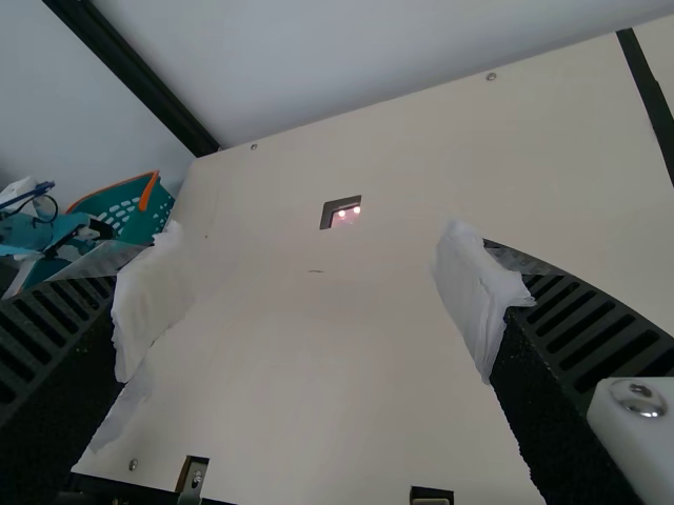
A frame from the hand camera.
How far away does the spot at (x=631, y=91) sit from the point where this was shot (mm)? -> 484 mm
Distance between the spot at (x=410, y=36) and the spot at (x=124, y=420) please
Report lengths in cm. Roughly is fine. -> 70 cm
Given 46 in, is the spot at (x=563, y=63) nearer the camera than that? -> yes
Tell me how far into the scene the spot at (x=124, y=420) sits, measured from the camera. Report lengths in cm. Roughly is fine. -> 57 cm
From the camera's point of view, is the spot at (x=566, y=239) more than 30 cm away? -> yes
